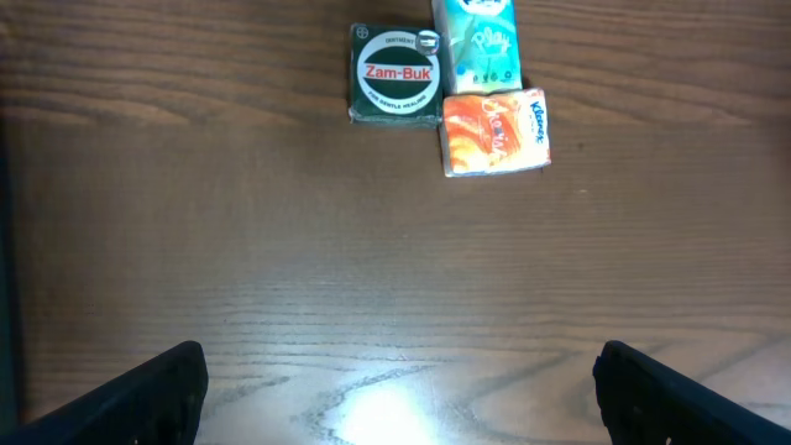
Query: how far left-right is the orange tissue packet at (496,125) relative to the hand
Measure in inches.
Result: From here, 2.6 in right.
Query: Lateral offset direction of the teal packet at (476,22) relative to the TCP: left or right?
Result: My answer: right.
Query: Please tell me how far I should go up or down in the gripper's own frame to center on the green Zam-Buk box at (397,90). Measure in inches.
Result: You'd move 1.3 in up.
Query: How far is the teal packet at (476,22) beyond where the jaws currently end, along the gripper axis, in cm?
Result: Approximately 22.8 cm.
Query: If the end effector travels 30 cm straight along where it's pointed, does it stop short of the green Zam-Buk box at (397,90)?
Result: No
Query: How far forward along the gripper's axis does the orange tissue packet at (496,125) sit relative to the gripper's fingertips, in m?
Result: 0.204 m.
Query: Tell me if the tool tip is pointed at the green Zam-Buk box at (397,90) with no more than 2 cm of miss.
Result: No
